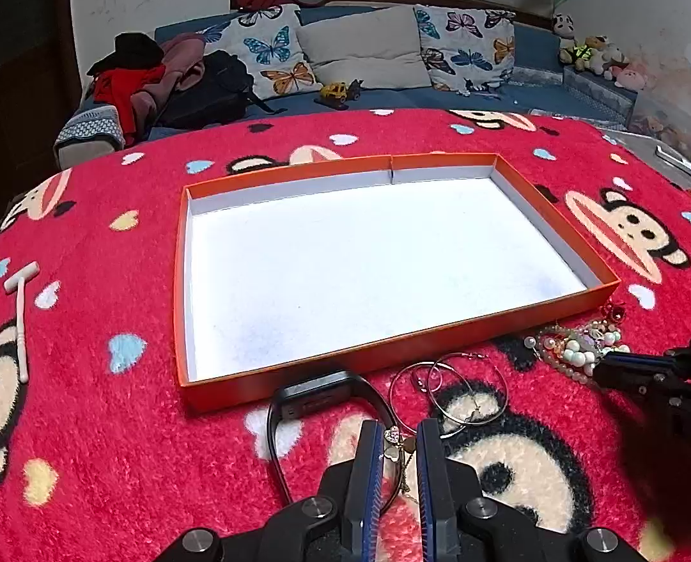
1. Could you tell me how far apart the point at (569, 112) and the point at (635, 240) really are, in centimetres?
167.1 centimetres
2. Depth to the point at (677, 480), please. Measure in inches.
6.2 inches
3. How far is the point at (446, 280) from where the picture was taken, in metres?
0.275 metres
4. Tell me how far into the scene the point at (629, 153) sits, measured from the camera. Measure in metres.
0.512 metres
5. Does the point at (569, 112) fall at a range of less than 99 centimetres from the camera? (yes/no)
No
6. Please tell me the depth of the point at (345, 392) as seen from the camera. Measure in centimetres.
20.4 centimetres
